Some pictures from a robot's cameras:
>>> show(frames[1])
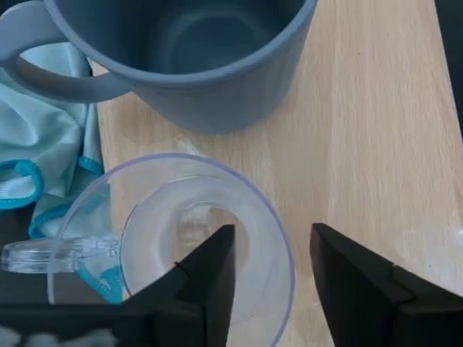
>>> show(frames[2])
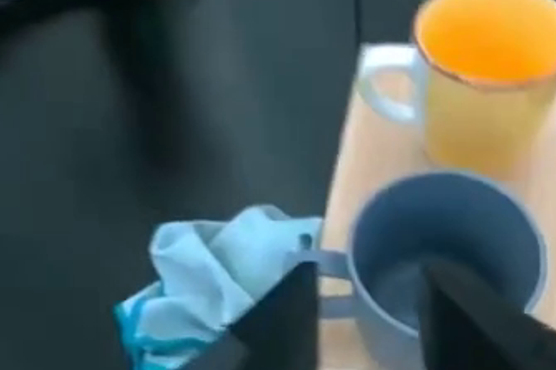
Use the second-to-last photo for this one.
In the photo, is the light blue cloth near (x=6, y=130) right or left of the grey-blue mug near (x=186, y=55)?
left

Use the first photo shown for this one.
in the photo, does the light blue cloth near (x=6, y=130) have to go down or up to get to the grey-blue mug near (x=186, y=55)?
up

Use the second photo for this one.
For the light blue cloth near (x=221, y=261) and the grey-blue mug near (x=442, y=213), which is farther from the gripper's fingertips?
light blue cloth

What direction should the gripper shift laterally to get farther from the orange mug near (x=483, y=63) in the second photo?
left

